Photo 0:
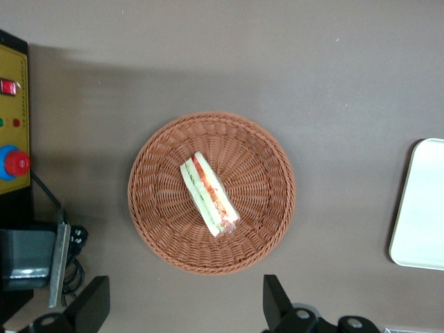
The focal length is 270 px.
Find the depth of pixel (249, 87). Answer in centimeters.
51 cm
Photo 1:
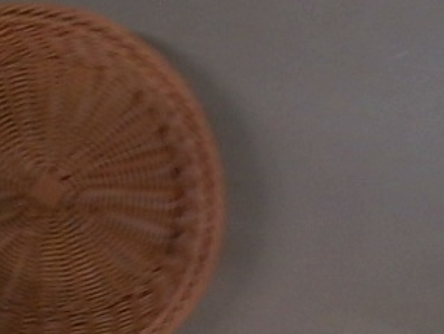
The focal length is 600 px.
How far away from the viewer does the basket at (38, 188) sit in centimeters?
50 cm
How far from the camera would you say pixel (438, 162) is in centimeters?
49 cm
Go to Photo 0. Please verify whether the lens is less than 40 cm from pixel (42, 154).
No
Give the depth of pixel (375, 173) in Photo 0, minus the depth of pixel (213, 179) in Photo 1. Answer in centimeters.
9 cm
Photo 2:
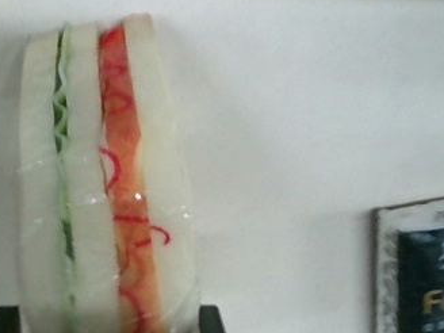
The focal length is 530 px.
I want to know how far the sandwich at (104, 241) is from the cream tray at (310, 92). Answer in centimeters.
13 cm
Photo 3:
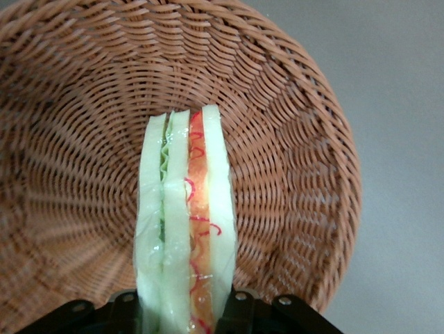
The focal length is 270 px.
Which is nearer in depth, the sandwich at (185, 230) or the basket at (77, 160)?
The sandwich
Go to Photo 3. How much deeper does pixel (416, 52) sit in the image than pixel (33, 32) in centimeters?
7 cm
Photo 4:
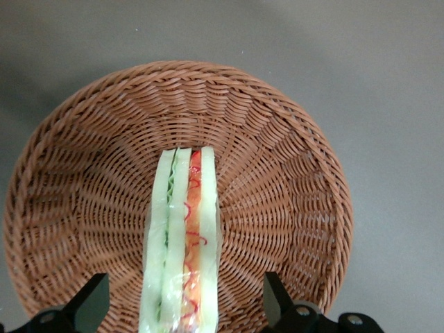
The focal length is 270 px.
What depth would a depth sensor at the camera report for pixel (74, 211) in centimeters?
25 cm
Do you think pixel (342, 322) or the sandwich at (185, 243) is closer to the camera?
Pixel (342, 322)
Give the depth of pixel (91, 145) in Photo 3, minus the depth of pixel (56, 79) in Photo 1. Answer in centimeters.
-28 cm
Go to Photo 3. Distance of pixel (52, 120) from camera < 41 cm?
Yes
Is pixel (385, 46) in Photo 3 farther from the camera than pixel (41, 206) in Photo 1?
No
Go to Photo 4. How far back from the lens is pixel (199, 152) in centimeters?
23 cm
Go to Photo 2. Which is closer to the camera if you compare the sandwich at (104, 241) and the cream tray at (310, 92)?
The sandwich
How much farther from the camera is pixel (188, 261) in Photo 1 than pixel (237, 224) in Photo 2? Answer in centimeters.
23 cm
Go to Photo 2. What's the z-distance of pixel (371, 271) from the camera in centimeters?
26 cm
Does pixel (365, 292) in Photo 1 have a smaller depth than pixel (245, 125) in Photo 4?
No
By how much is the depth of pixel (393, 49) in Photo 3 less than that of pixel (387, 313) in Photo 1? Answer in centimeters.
27 cm
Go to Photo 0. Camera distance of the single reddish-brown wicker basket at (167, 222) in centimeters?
51 cm
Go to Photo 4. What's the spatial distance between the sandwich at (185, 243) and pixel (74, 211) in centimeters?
13 cm
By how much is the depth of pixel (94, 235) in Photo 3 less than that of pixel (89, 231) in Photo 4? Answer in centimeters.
3 cm
